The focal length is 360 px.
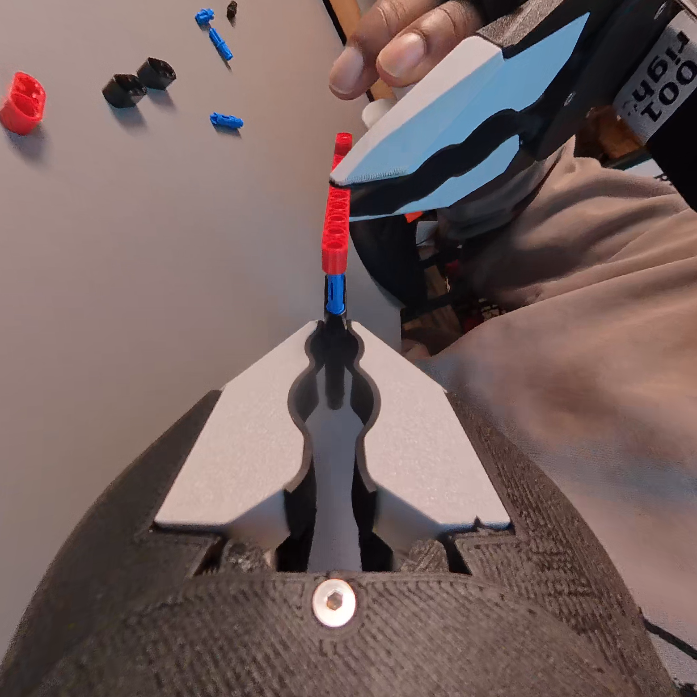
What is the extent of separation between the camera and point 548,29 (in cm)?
12.1

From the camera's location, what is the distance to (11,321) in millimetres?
86

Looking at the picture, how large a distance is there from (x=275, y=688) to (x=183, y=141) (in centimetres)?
19.2

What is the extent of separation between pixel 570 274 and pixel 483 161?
0.238 meters

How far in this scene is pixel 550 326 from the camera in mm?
304

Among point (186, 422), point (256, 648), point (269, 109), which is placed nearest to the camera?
point (256, 648)

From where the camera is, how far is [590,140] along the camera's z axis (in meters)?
5.112

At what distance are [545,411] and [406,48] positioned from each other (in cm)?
23.7

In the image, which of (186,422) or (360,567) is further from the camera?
(360,567)

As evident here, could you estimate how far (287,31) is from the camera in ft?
1.100

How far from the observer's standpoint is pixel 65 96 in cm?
11.8

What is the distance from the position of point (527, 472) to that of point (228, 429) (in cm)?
6.5

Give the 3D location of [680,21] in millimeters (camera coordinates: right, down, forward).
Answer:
(135, -133, 156)

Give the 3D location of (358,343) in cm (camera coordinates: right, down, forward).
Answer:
(0.3, -0.1, 11.7)

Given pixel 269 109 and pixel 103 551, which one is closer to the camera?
pixel 103 551

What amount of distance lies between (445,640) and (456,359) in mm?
283

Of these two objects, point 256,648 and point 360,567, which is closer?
point 256,648

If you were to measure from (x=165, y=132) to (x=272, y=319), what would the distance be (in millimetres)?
93

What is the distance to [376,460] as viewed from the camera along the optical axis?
76 mm

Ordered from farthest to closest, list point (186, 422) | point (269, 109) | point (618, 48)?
1. point (269, 109)
2. point (618, 48)
3. point (186, 422)

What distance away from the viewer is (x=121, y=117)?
13.6 centimetres

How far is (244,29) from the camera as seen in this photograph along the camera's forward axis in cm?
25.4

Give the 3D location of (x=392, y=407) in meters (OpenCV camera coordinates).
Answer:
(0.011, 0.015, 0.090)
